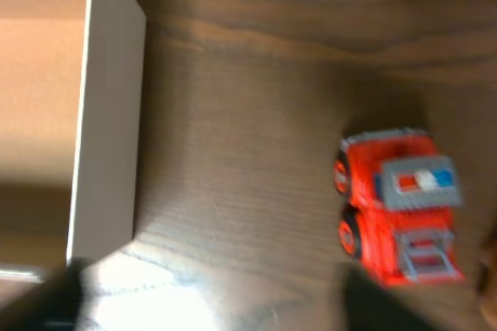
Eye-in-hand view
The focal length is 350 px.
[INFO] the toy at (x=395, y=179) grasp width: 0.07m
[INFO] camera depth of the toy at (x=395, y=179): 0.20m
